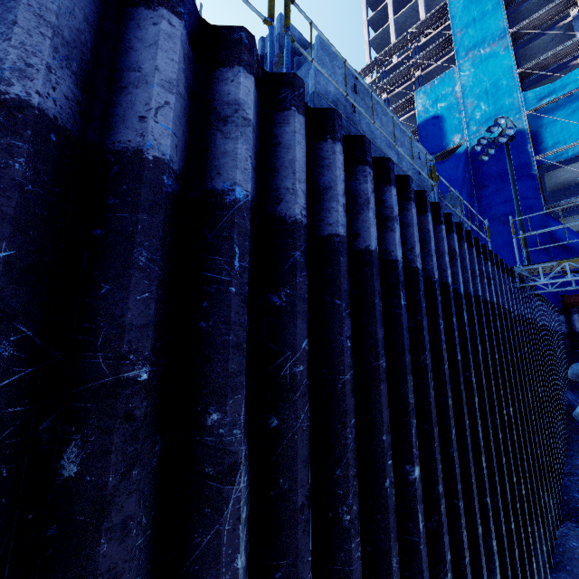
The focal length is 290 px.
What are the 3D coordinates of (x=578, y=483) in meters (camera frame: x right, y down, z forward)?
(8.00, 5.37, 8.01)

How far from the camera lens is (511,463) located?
482 cm

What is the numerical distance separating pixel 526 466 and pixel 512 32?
3429 cm

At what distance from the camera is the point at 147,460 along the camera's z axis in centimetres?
122

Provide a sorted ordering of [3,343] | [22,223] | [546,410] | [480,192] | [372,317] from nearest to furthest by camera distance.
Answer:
[3,343]
[22,223]
[372,317]
[546,410]
[480,192]

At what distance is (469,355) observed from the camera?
4.20m

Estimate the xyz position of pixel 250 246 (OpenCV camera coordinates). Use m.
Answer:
(-0.24, -0.26, 1.76)

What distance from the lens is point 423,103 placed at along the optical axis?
29.0 m

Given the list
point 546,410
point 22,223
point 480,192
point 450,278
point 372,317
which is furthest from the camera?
point 480,192

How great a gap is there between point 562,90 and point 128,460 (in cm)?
3255

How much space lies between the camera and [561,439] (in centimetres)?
902

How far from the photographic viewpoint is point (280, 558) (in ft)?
5.31

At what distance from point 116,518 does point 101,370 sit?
1.81 feet

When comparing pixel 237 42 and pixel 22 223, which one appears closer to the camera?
pixel 22 223

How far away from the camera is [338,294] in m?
2.28

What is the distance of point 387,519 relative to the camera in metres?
2.26

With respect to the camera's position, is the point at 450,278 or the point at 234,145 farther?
the point at 450,278

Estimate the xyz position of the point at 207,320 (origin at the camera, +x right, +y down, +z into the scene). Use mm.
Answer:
(-439, 167, 1553)

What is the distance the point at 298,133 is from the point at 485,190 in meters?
27.8

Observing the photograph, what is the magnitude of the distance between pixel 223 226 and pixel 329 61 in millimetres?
3877

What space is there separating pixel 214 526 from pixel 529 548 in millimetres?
6485

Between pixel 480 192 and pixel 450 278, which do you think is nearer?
pixel 450 278

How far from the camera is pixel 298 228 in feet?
6.70
